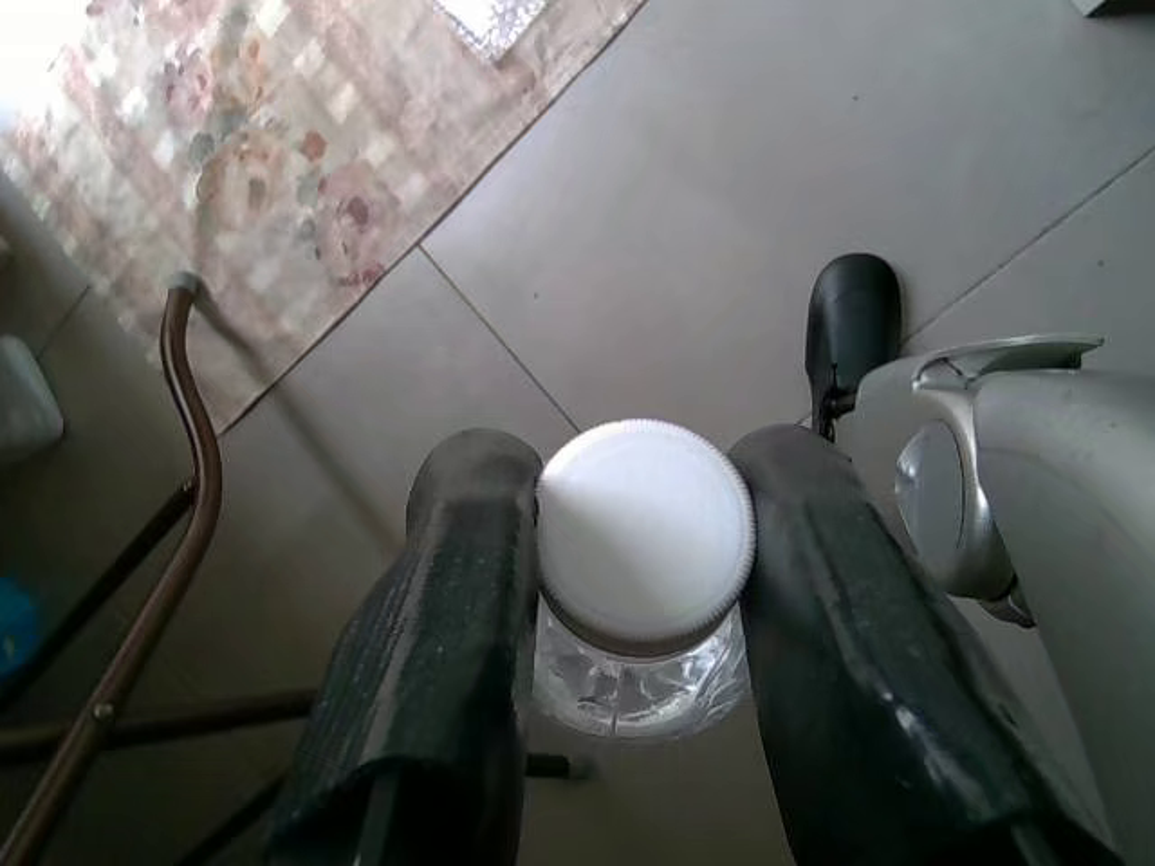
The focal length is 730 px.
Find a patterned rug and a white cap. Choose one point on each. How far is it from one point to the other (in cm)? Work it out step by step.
Patterned rug: pixel (266, 145), depth: about 69.8 cm
White cap: pixel (646, 515), depth: about 8.4 cm
Difference across the image: about 42.2 cm
Depth difference = 69.8 - 8.4 = 61.4 cm
Distance = sqrt(difference across the image^2 + depth difference^2) = sqrt(42.2^2 + 61.4^2) = 74.5 cm
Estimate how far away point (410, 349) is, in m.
0.707
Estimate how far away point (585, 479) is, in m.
0.087
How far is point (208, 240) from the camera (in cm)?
73.4
